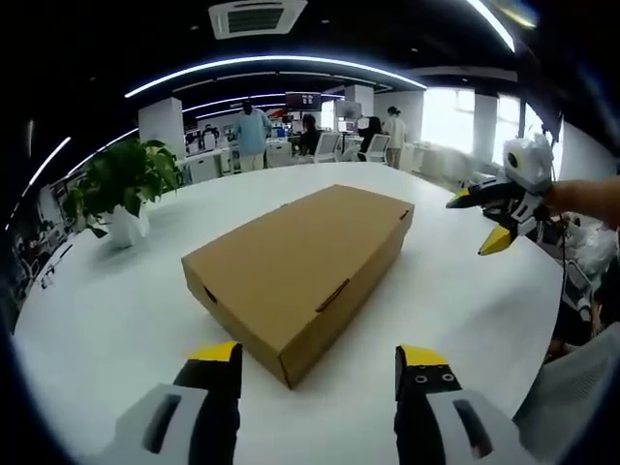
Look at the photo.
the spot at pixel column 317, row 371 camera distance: 18 centimetres
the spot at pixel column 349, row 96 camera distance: 458 centimetres
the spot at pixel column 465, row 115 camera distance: 296 centimetres
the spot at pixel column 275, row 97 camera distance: 480 centimetres
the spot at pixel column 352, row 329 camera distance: 22 centimetres
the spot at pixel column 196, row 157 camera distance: 248 centimetres
